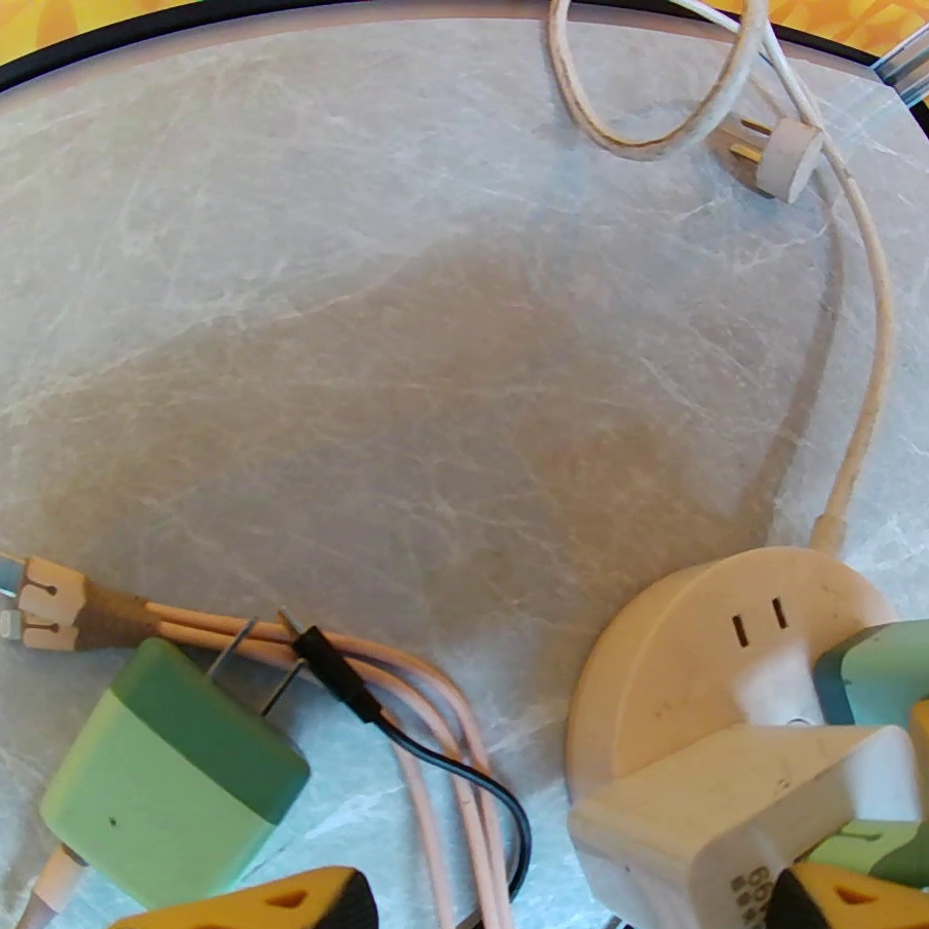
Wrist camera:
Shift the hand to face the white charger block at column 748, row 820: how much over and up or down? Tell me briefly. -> You'd go 3.5 cm to the right and 0.4 cm up.
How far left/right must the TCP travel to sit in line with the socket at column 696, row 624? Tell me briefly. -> I'd say 4.0 cm to the right.
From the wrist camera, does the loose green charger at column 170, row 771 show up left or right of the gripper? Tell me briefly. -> Pretty sure it's left.
